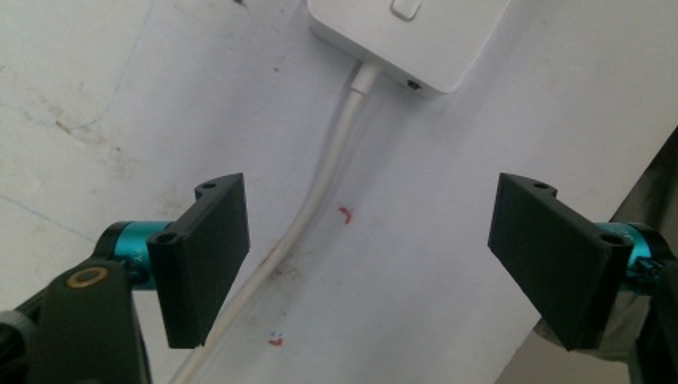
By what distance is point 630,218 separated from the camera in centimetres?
21.9

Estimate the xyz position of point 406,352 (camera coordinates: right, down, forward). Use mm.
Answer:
(45, 106, 229)

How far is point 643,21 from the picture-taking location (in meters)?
0.195

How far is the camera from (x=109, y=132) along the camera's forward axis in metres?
0.202

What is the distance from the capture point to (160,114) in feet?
0.659

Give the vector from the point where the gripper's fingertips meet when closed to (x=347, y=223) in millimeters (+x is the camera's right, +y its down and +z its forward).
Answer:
(-4, 12, 99)

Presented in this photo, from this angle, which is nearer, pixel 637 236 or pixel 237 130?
pixel 637 236

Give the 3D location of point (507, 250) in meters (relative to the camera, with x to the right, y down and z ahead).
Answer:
(0.052, 0.018, 0.106)

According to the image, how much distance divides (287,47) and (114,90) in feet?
0.337

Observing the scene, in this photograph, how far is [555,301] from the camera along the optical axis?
0.081 metres

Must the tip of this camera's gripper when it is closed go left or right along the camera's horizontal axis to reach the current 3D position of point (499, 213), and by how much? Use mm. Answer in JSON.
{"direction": "right", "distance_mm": 43}

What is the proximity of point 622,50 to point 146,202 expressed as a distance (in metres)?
0.293

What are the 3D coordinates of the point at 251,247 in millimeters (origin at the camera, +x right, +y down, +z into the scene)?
(-54, 34, 215)

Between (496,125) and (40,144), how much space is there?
26.9 centimetres

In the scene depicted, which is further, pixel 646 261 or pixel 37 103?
pixel 37 103

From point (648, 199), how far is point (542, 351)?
119 mm

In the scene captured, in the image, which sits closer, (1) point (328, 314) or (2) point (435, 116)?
(2) point (435, 116)

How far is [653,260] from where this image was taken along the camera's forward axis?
0.075 m

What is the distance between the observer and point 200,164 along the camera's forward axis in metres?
0.206

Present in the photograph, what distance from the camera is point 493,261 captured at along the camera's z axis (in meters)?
0.218

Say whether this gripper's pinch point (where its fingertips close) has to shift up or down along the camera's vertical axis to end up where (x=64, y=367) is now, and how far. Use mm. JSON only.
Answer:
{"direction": "down", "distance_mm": 17}

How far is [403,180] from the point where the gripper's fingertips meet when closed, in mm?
101

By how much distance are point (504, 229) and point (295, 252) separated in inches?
5.34

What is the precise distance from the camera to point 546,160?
8.17 inches
